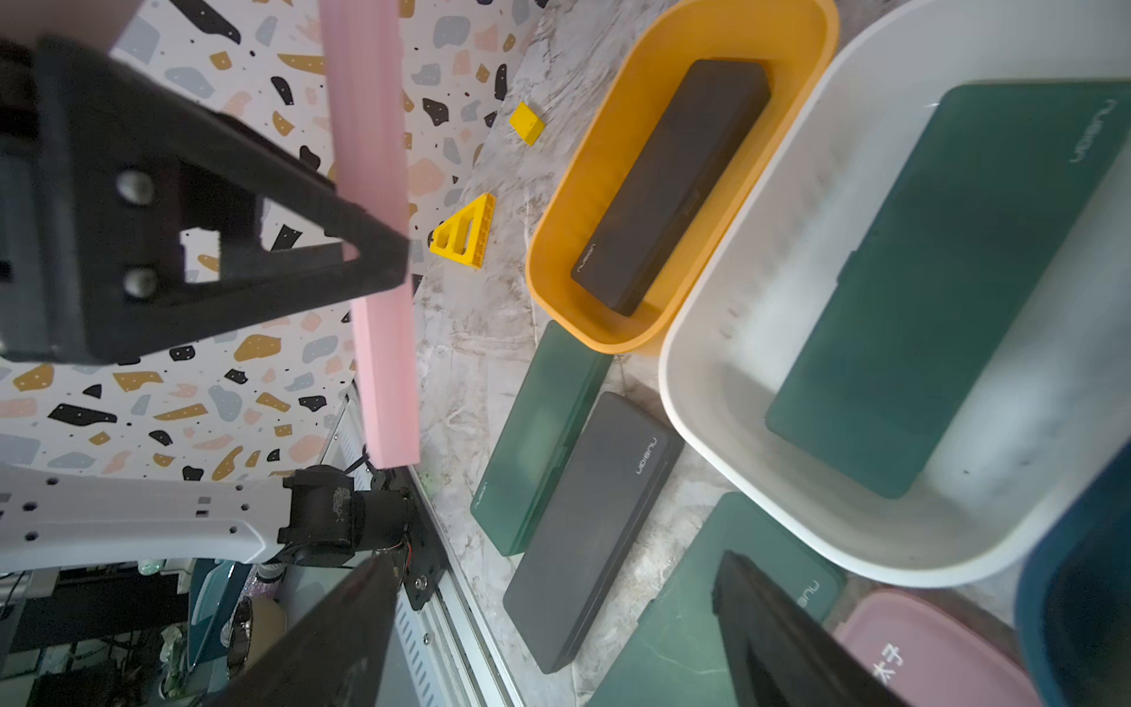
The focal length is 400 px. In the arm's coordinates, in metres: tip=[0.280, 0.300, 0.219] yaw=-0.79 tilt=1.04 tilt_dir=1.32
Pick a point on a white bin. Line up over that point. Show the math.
White bin: pixel (1007, 460)
Spot straight below the gripper: (774, 545)
Offset right in the picture ≈ 0.102 m
Offset up in the picture ≈ 0.037 m
Picture right, in the arm's axes = (cos(yaw), sin(yaw)) = (cos(-0.79), sin(-0.79)) = (0.704, -0.710)
Picture up, in the arm's axes = (-sin(yaw), cos(yaw)) = (0.710, 0.704)
Move = offset right × picture right + offset up × picture up = 0.102 × (0.704, -0.710) + 0.037 × (0.710, 0.704) = (0.098, -0.046) m
New position = tip + move = (0.280, 0.300) + (0.098, -0.046) = (0.378, 0.254) m
Length of the move = √(0.098² + (-0.046)²) = 0.108 m
Lined up before the move (within 0.02 m)? 0.108 ≥ 0.02, so no
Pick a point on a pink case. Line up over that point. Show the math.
Pink case: pixel (936, 664)
Spot straight below the gripper: (774, 545)
Offset right in the picture ≈ 0.057 m
Offset up in the picture ≈ -0.043 m
Picture right, in the arm's axes = (cos(yaw), sin(yaw)) = (cos(-0.79), sin(-0.79)) = (0.704, -0.710)
Picture up, in the arm's axes = (-sin(yaw), cos(yaw)) = (0.710, 0.704)
Move = offset right × picture right + offset up × picture up = 0.057 × (0.704, -0.710) + (-0.043) × (0.710, 0.704) = (0.010, -0.071) m
New position = tip + move = (0.280, 0.300) + (0.010, -0.071) = (0.290, 0.229) m
Length of the move = √(0.010² + (-0.071)²) = 0.072 m
Lined up before the move (within 0.02 m)? 0.072 ≥ 0.02, so no
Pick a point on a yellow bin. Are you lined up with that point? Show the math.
Yellow bin: pixel (775, 33)
Spot straight below the gripper: (774, 545)
Offset right in the picture ≈ 0.062 m
Offset up in the picture ≈ 0.310 m
Picture right, in the arm's axes = (cos(yaw), sin(yaw)) = (cos(-0.79), sin(-0.79)) = (0.704, -0.710)
Picture up, in the arm's axes = (-sin(yaw), cos(yaw)) = (0.710, 0.704)
Move = offset right × picture right + offset up × picture up = 0.062 × (0.704, -0.710) + 0.310 × (0.710, 0.704) = (0.264, 0.174) m
New position = tip + move = (0.280, 0.300) + (0.264, 0.174) = (0.544, 0.474) m
Length of the move = √(0.264² + 0.174²) = 0.316 m
Lined up (within 0.02 m)? 0.316 ≥ 0.02, so no
